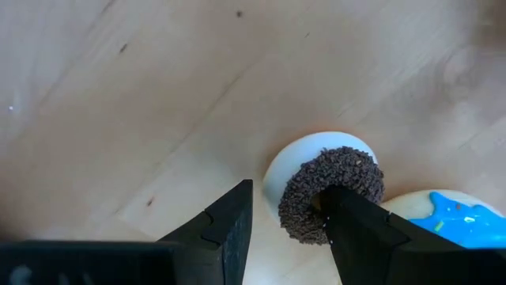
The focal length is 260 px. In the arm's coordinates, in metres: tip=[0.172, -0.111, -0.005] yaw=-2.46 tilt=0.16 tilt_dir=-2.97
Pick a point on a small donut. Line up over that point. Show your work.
Small donut: at (322, 170)
Spot straight below the gripper: (278, 190)
Gap right in the picture ~ 0.013 m
Gap up in the picture ~ 0.016 m
Picture right, in the arm's axes = (cos(yaw), sin(yaw)) = (cos(-2.46), sin(-2.46)) = (-0.777, -0.630)
Picture up, in the arm's axes = (-sin(yaw), cos(yaw)) = (0.630, -0.777)
Move = gap right * picture right + gap up * picture up = 0.013 * (-0.777, -0.630) + 0.016 * (0.630, -0.777) = (0.000, -0.021) m
Target = tip + move = (0.172, -0.111) + (0.000, -0.021) = (0.172, -0.132) m
Length of the move = sqrt(0.000**2 + (-0.021)**2) = 0.021 m
Already lined up (within 0.02 m)? 0.021 >= 0.02, so no
